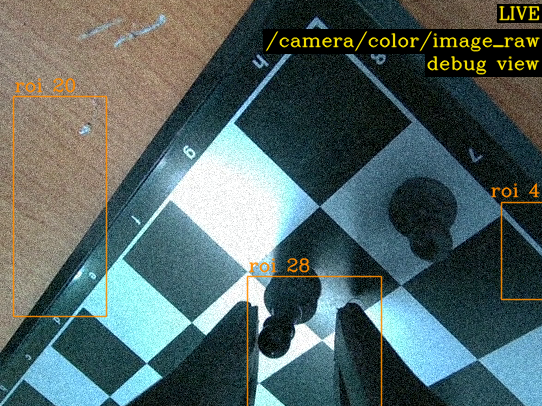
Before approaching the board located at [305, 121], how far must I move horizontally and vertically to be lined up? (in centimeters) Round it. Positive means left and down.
(+0, -5)
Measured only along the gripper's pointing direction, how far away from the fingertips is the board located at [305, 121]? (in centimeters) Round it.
2
